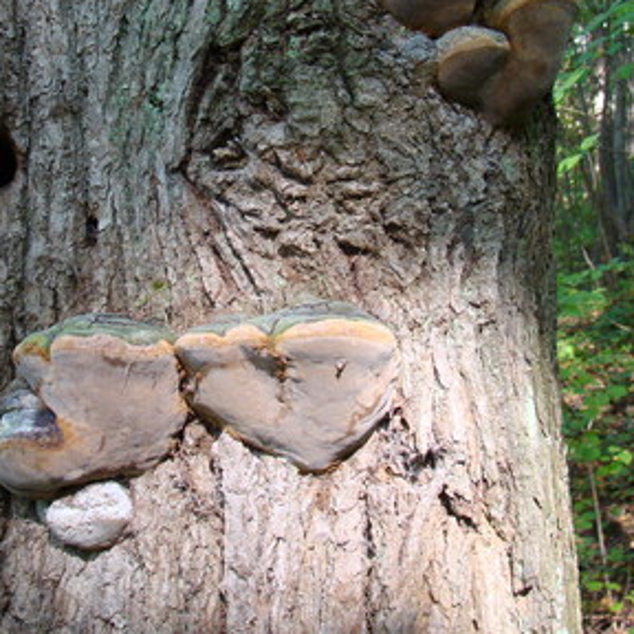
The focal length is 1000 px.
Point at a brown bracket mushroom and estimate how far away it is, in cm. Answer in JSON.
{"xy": [293, 379], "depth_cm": 77.6}
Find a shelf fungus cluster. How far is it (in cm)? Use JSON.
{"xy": [141, 403], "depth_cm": 78.4}
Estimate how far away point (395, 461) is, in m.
0.79
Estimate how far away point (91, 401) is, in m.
0.78
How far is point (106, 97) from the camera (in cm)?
87.2
